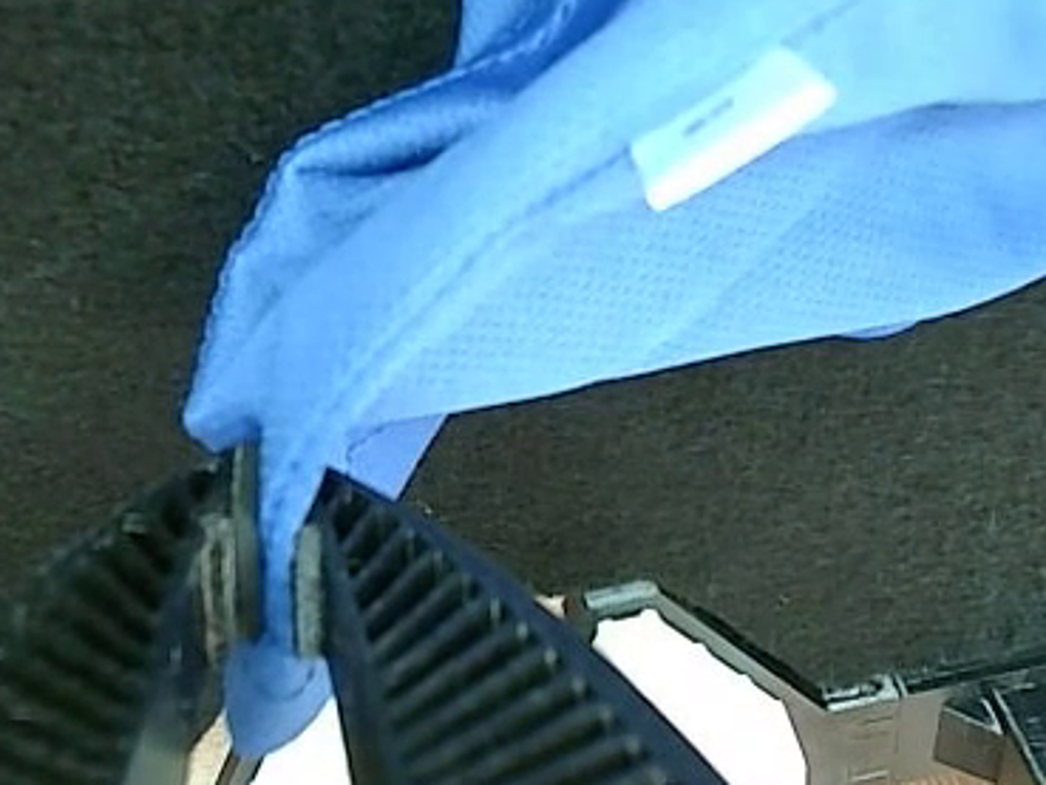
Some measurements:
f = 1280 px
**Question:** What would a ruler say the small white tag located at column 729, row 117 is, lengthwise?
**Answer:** 0.022 m

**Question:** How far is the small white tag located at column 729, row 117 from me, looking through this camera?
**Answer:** 0.138 m

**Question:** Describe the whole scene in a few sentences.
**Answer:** A dark two-fingered gripper is pinching a piece of light blue fabric that stretches up towards the top right. A white label is attached to the fabric, and the surface behind it is dark and plain. At the bottom right there are bright white areas and some brownish and dark structures.

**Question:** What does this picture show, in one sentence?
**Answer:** It shows a robotic gripper holding a bunched end of blue cloth above a dark surface.

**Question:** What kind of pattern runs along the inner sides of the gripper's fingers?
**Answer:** They have a row of parallel ridges, like ribs.

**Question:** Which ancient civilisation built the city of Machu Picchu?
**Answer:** The Inca built Machu Picchu.

